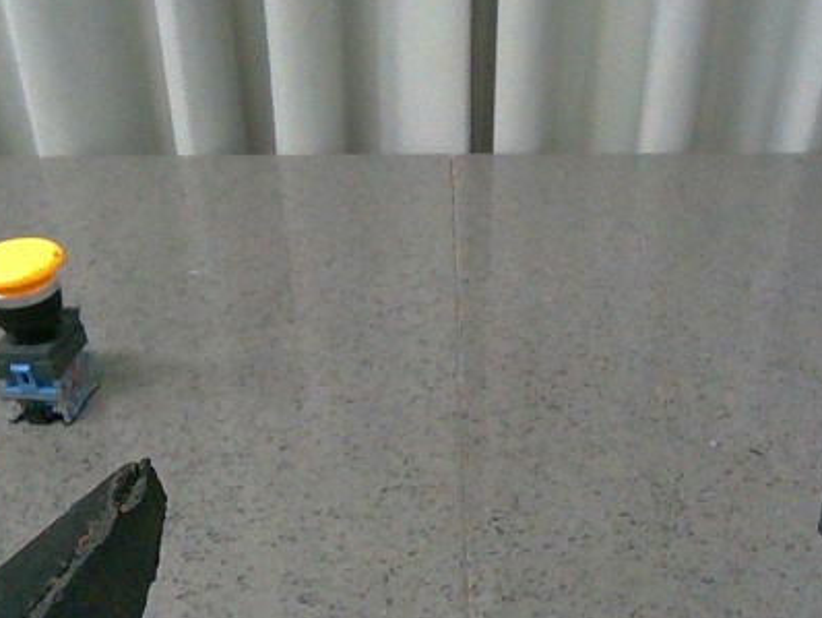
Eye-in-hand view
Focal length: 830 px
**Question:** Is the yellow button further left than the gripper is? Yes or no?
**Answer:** Yes.

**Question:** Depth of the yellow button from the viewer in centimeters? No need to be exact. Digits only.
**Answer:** 33

